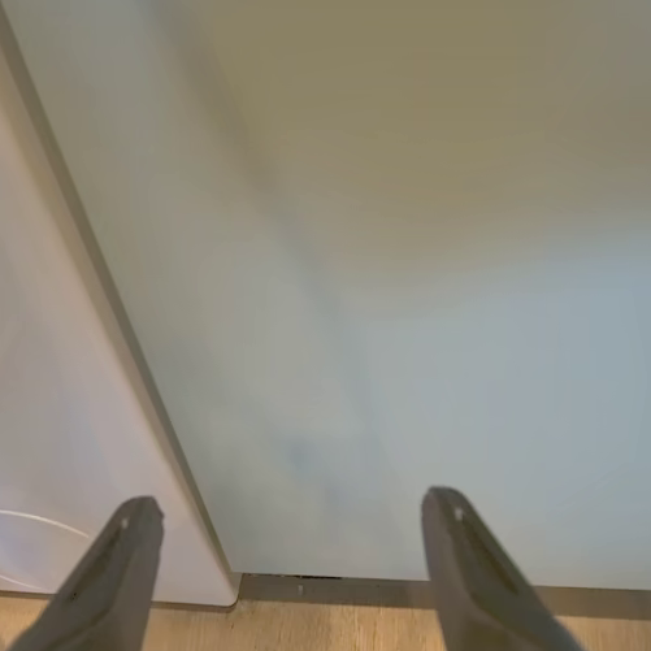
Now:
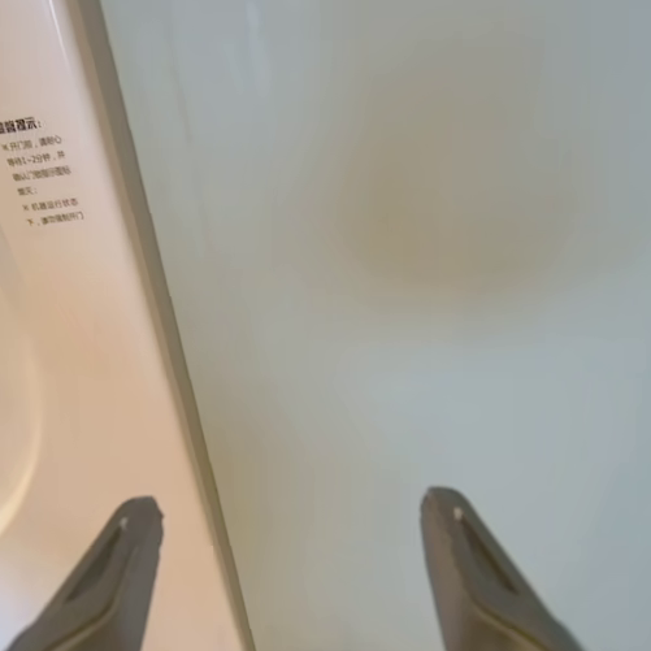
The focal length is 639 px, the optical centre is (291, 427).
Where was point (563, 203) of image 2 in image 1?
out of view
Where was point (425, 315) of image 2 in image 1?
out of view
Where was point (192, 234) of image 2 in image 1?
out of view
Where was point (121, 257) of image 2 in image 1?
out of view
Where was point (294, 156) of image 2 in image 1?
out of view
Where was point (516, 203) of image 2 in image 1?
out of view
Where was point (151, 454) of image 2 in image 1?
out of view
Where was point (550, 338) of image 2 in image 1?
out of view
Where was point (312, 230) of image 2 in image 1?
out of view
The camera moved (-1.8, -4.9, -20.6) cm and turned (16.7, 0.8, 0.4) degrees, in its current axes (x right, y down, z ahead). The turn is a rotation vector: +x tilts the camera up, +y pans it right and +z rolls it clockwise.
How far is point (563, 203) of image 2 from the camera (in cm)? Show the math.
Match in image 1: out of view, so can't triangulate
Depth by eye ≈ 27.8 cm
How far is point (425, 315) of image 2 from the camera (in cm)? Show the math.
Match in image 1: out of view, so can't triangulate
Depth by eye ≈ 31.4 cm
